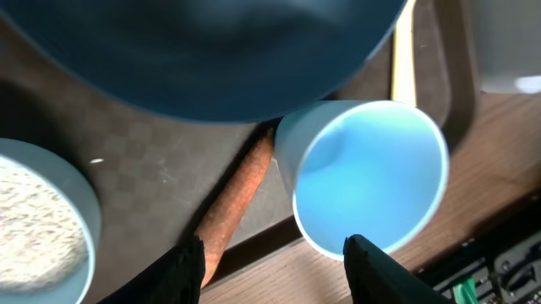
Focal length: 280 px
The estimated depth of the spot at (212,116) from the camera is 0.133 m.
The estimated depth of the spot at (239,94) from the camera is 0.153 m.
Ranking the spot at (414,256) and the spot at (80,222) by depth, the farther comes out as the spot at (414,256).
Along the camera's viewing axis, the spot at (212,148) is 0.183 m out.
